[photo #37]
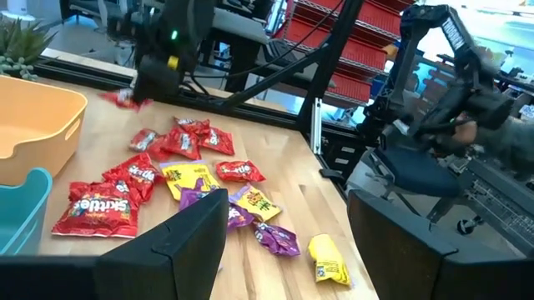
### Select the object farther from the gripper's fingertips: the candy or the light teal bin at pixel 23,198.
The candy

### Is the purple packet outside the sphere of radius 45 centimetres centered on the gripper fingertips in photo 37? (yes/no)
No

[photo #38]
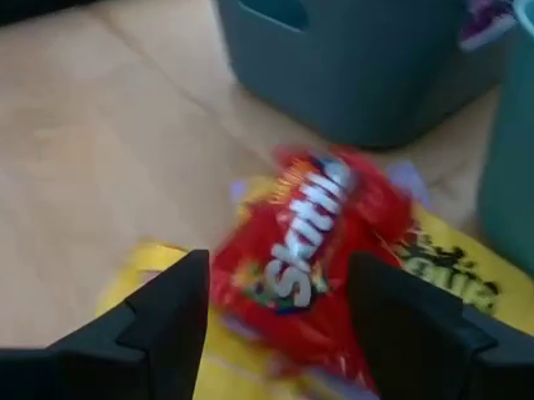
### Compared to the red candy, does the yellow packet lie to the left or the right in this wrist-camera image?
Left

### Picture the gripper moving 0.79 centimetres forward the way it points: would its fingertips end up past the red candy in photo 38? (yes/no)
No

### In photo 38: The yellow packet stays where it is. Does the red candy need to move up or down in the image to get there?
Down

